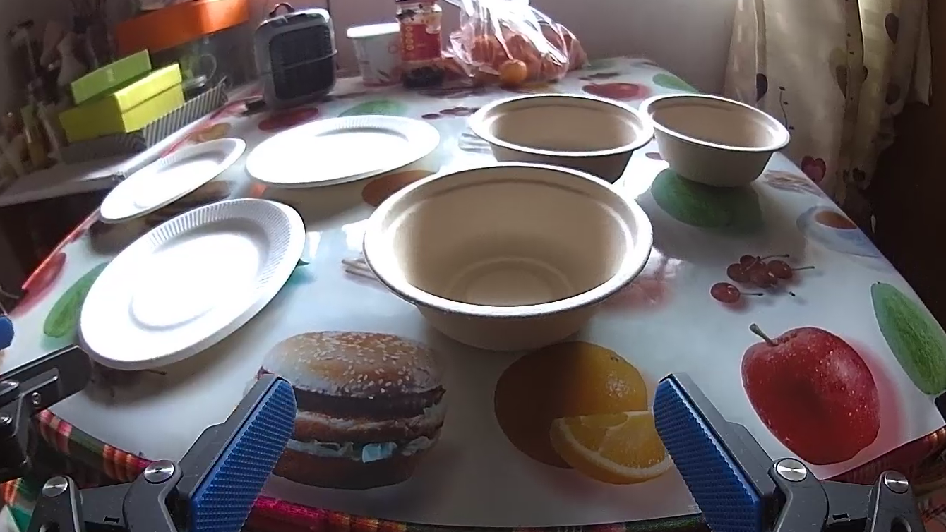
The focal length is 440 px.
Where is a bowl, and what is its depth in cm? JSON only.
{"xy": [506, 255], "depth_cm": 24.8}
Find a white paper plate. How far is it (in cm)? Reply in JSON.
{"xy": [337, 149], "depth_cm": 39.5}
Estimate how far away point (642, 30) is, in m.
0.727
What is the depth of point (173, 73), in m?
0.577
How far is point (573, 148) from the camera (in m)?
0.345
